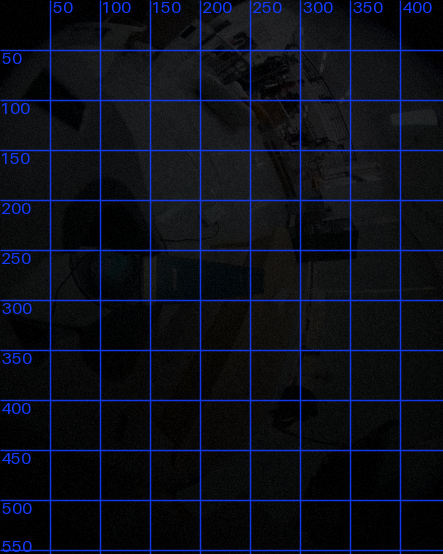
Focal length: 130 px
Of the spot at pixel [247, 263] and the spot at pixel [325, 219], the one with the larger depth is the spot at pixel [325, 219].
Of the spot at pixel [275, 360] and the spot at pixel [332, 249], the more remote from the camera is the spot at pixel [332, 249].
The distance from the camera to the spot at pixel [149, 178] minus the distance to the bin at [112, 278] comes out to 4 inches.
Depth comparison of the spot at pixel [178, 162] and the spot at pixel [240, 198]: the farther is the spot at pixel [240, 198].
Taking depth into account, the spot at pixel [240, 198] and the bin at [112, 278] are 46 inches apart.
